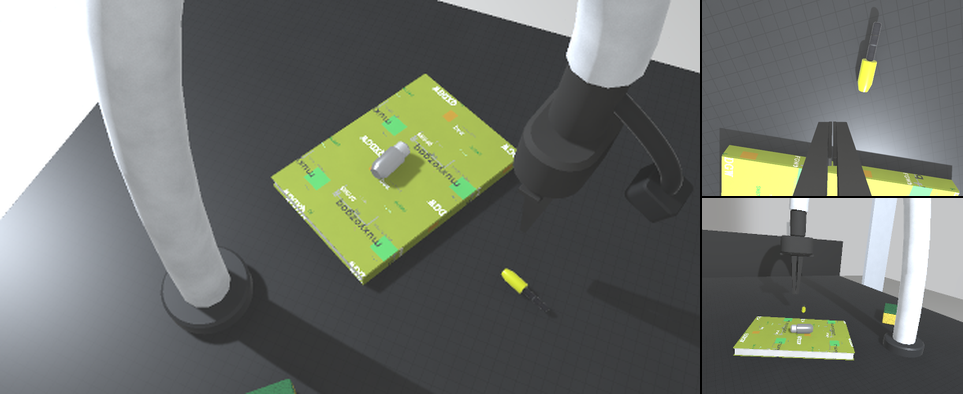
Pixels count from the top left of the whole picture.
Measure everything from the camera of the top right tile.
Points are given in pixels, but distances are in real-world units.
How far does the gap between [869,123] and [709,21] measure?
0.161 metres

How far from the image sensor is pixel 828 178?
0.218 metres

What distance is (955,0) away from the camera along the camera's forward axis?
0.174 m

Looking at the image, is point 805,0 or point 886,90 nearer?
point 805,0

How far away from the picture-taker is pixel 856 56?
0.190m

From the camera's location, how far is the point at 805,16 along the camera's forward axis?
17.8cm

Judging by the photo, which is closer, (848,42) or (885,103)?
(848,42)

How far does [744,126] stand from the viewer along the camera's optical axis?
216mm

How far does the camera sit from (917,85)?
200 millimetres

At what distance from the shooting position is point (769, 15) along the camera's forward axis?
178mm

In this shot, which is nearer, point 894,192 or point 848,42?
point 848,42

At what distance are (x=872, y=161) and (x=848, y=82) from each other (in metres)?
0.089

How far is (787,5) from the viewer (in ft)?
0.576

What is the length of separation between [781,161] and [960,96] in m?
0.176

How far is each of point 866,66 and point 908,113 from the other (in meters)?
0.065

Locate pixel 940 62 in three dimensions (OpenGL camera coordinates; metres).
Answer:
(0.092, 0.030, -0.192)

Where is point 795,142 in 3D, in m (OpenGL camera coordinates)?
(-0.036, -0.043, -0.223)
